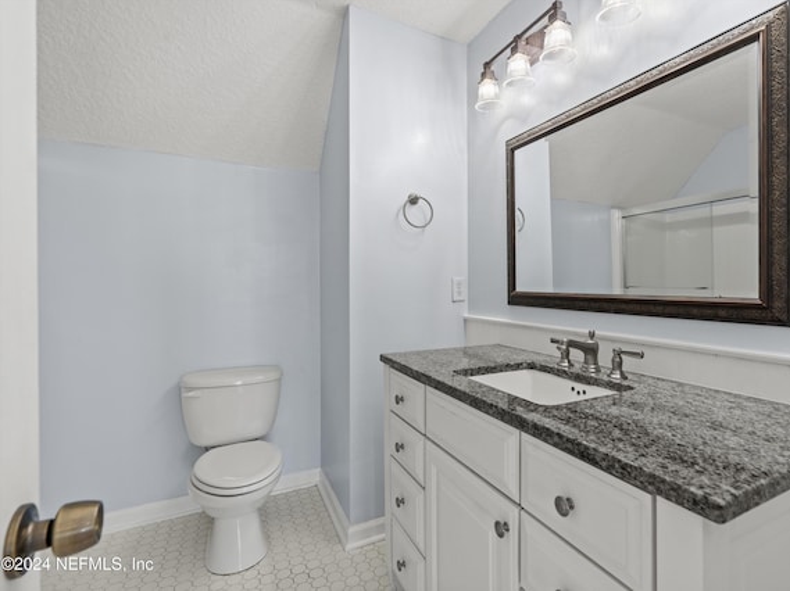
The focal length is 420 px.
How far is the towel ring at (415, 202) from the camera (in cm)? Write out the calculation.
Edges: (417, 193), (417, 229)
Actual size ≈ 17.5 cm
Size in the image = 229 - 193 = 36 px
Distance = focal length · actual size / size in the image = 420 · 17.5 / 36 = 204.2 cm
